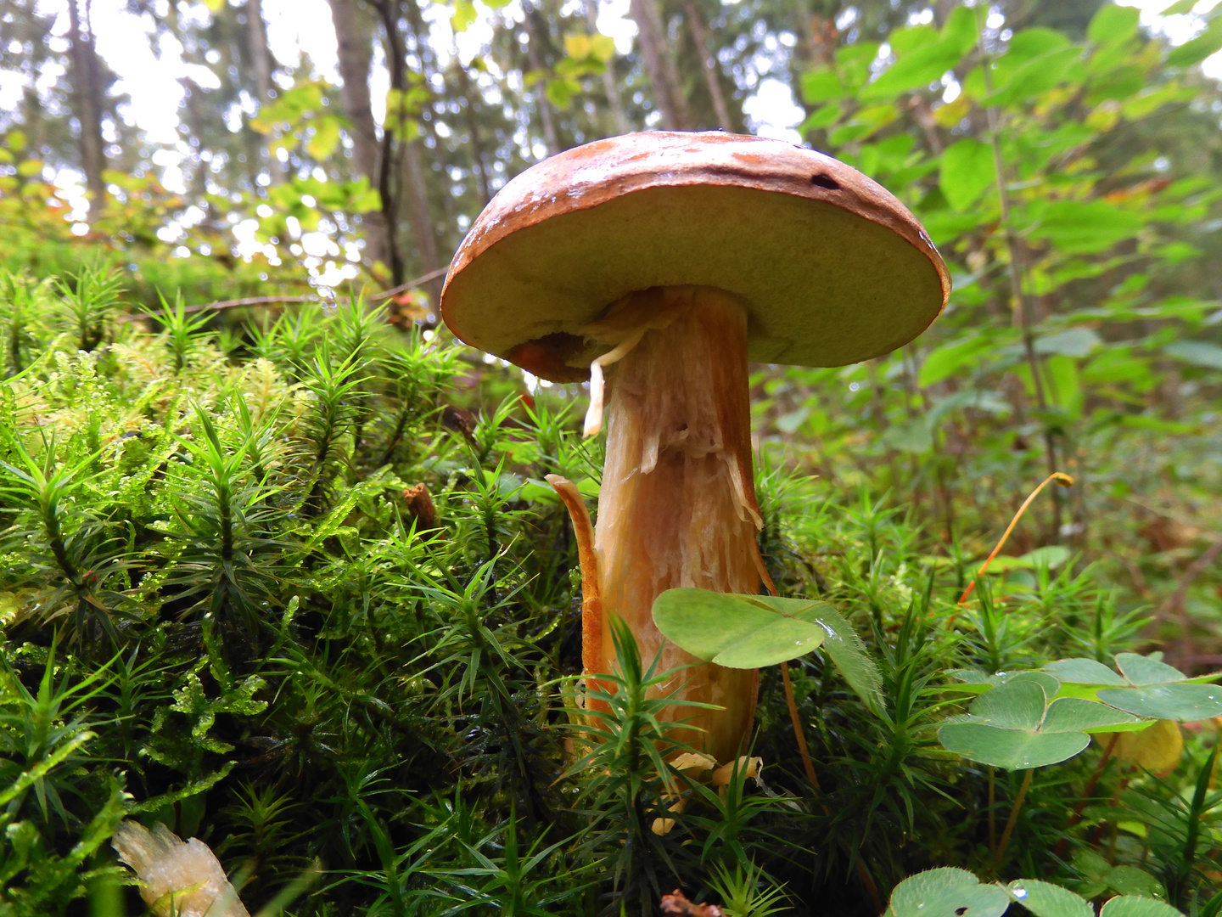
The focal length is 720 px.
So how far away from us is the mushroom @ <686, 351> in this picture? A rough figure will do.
12 cm
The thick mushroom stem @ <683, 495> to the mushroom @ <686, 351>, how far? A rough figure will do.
2 cm
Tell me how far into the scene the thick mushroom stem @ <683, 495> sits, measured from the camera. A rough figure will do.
11 cm
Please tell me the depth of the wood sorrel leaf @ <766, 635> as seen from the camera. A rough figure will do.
9 cm
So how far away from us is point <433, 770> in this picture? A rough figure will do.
10 cm
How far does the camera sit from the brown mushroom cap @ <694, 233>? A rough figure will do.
10 cm
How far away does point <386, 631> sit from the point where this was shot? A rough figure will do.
11 cm
